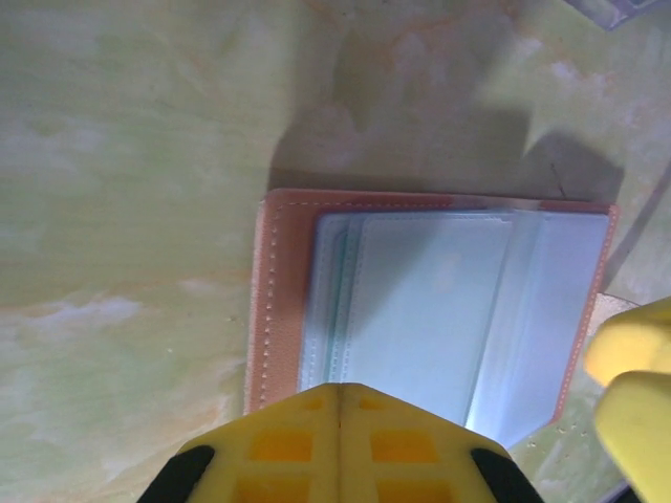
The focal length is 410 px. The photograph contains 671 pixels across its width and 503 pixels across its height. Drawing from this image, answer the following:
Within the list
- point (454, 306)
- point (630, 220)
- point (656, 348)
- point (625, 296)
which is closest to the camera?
point (656, 348)

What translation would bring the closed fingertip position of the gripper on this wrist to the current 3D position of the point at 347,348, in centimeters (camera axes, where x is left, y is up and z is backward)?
(-0.2, 0.6, -0.6)

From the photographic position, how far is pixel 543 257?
0.454 ft

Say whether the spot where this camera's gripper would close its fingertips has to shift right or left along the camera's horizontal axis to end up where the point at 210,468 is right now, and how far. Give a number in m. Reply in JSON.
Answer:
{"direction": "left", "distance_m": 0.019}

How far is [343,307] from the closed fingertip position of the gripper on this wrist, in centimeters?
1.7

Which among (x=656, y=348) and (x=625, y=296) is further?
(x=625, y=296)

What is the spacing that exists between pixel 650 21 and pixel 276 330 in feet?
0.590

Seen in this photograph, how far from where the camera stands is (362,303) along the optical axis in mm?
100

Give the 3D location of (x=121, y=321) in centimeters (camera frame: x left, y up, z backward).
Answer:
(4.3, -1.4, -8.2)

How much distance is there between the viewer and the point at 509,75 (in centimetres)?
12.2

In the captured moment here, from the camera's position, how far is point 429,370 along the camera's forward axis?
0.394ft

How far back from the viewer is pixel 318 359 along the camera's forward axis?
10.0cm

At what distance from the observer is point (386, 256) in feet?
0.328

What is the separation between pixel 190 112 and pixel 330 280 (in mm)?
46

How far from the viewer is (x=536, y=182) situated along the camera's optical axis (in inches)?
5.67

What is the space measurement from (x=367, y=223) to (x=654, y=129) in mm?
167

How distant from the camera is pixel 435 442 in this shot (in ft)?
0.219

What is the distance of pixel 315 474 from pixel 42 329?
0.184 ft

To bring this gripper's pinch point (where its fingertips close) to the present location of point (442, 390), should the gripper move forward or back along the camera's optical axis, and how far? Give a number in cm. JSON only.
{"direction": "forward", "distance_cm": 3.1}

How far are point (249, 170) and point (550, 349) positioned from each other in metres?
0.137

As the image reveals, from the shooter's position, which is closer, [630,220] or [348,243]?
[348,243]

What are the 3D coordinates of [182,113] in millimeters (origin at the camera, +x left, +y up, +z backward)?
(29, 26, -77)

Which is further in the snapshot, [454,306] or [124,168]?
[454,306]

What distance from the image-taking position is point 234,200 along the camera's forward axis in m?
0.087

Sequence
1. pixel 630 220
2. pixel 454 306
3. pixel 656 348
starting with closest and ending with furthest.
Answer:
pixel 656 348, pixel 454 306, pixel 630 220

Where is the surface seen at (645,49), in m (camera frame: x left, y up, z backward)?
(-0.120, 0.078, -0.159)
